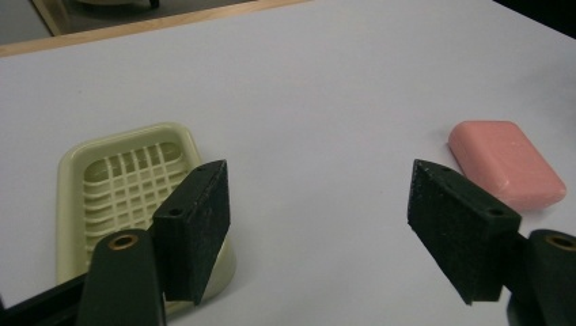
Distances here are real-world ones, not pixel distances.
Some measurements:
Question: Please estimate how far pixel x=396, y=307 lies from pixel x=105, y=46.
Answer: Approximately 14.8 in.

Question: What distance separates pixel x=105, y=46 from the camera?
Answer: 12.8 in, roughly.

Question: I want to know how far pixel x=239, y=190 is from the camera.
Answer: Depth: 8.7 in.

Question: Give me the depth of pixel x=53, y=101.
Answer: It's roughly 10.5 in from the lens.

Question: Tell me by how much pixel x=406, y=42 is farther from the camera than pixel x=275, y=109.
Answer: Roughly 3.6 in farther from the camera.

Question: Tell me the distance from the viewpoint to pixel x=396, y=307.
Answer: Depth: 6.9 in.

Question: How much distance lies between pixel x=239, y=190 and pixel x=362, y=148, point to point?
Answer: Close to 4.3 in.

